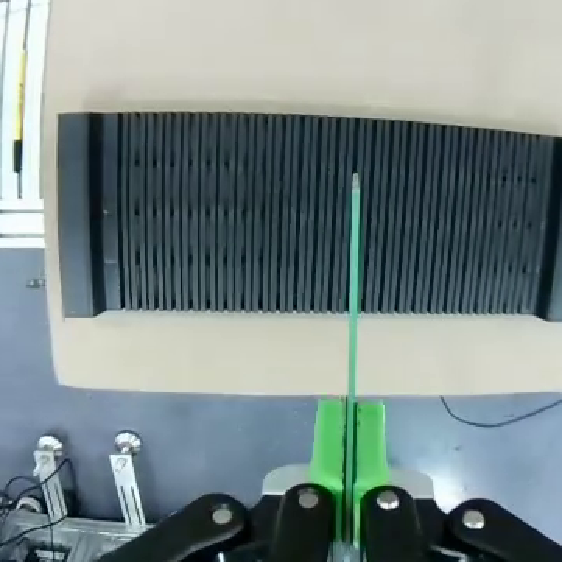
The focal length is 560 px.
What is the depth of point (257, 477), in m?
1.591
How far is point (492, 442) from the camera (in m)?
1.678
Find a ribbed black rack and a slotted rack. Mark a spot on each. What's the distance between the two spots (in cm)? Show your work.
Ribbed black rack: at (232, 214), depth ≈ 47.6 cm
Slotted rack: at (201, 214), depth ≈ 47.3 cm
Difference in the image plane ≈ 2.7 cm
Depth difference = 47.6 - 47.3 = 0.3 cm
Straight-line distance = √(difference in the image plane² + depth difference²) = √(2.7² + 0.3²) = 2.7 cm
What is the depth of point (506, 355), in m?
0.569
